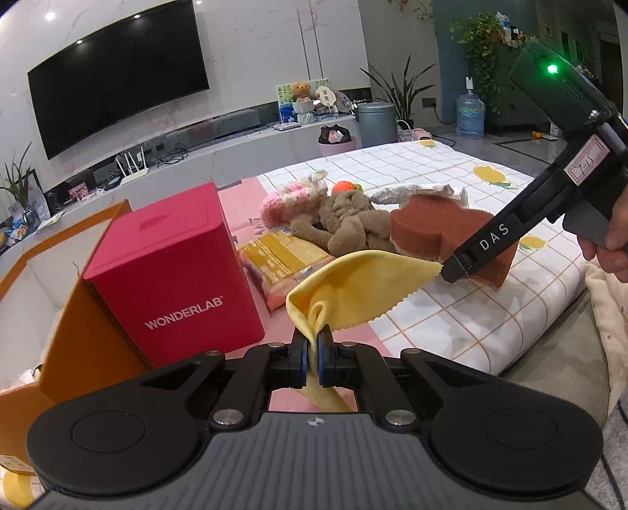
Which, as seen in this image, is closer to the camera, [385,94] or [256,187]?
[256,187]

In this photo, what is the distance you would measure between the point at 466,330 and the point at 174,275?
22.8 centimetres

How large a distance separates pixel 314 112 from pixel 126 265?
73.36 inches

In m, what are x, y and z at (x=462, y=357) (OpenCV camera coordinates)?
(0.111, 0.072, 0.192)

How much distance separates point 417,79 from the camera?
1.947 meters

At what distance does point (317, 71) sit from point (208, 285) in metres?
1.996

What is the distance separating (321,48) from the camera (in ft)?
5.300

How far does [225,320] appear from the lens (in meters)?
0.228

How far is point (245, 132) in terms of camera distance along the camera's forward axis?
174.4 cm

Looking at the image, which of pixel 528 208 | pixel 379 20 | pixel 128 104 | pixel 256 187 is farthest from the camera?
pixel 379 20

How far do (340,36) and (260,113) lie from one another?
0.809 metres

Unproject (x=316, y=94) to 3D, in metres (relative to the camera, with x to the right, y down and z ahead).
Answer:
(0.010, -1.115, 1.738)

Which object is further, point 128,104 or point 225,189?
point 128,104

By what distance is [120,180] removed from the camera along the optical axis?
1.475 metres

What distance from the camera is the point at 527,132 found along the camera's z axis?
2.288 m

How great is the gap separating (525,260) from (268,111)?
187.0 centimetres

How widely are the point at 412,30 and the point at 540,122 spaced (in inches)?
71.32

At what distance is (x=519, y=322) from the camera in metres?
0.206

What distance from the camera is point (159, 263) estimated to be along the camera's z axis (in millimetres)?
181

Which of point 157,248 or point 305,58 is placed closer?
point 157,248

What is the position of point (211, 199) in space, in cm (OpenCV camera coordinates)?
(-8.9, -5.4, 23.9)

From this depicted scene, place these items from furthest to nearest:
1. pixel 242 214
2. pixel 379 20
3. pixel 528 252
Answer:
pixel 379 20
pixel 242 214
pixel 528 252

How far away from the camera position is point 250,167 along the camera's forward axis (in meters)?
1.657
